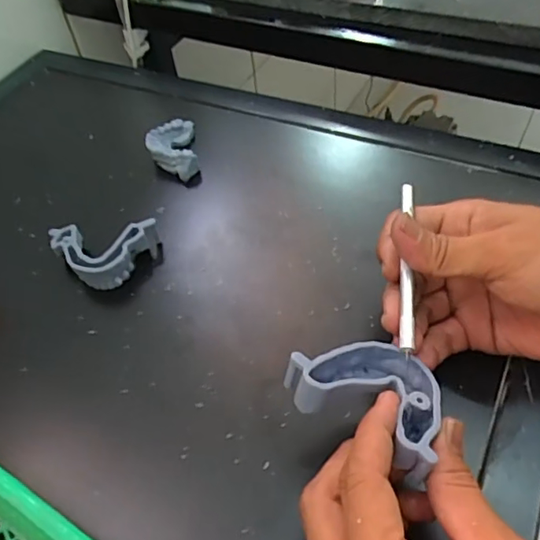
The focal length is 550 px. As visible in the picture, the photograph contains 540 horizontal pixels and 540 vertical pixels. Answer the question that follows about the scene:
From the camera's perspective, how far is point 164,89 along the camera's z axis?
0.568 meters

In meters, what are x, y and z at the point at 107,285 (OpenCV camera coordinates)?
(-0.119, 0.011, 0.404)

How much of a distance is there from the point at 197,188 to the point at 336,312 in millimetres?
173

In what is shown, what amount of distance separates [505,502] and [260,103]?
1.306 feet

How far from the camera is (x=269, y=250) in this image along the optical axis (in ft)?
1.368

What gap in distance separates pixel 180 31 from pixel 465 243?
42.5cm

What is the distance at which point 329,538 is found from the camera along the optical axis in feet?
0.768

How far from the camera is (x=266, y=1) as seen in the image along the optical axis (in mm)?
551

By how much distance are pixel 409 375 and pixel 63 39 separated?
0.632 m

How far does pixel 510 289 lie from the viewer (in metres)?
0.288

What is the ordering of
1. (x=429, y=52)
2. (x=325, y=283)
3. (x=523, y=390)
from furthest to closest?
(x=429, y=52)
(x=325, y=283)
(x=523, y=390)

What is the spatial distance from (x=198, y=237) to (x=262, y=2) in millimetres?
277

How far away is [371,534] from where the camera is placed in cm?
21.2

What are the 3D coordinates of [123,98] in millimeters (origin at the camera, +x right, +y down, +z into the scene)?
(-152, -179, 573)

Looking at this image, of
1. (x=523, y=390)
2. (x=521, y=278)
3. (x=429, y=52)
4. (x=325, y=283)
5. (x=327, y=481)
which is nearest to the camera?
(x=327, y=481)

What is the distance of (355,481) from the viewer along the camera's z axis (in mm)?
225

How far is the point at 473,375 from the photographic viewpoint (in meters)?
0.335

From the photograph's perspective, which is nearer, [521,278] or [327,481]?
[327,481]

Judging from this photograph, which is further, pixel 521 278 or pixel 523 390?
pixel 523 390

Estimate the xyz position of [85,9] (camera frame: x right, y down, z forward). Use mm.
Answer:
(-211, -299, 631)

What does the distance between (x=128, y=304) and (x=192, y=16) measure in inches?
12.74

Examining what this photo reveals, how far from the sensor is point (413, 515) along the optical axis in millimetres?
266

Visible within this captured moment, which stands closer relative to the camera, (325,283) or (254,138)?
(325,283)
